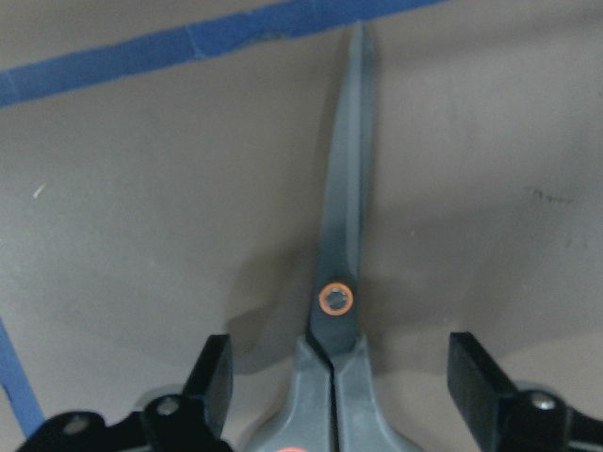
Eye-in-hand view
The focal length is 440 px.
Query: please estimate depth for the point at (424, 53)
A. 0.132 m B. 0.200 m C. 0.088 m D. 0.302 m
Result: A
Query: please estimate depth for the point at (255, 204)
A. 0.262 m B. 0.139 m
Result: B
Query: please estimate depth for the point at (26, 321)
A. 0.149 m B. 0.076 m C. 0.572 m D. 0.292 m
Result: A
